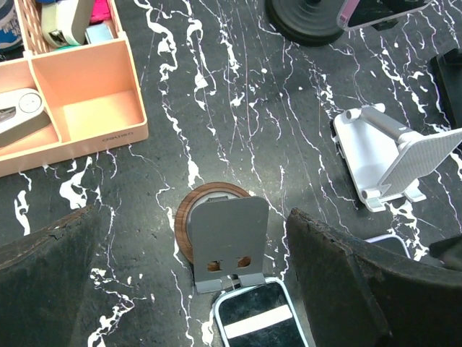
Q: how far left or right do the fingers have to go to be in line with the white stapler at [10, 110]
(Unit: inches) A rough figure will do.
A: 7 in left
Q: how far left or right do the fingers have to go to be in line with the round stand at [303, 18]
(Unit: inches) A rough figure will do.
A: 5 in right
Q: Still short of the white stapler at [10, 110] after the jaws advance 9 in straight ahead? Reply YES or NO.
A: NO
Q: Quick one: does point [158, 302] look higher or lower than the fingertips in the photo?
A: lower
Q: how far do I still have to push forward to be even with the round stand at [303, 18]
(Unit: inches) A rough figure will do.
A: 12 in
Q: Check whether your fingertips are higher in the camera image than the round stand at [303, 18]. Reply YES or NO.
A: NO
